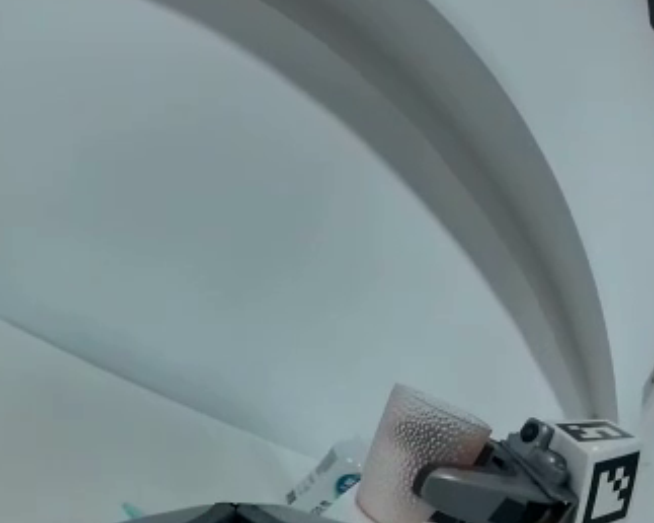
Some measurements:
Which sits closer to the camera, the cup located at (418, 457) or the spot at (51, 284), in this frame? the cup located at (418, 457)
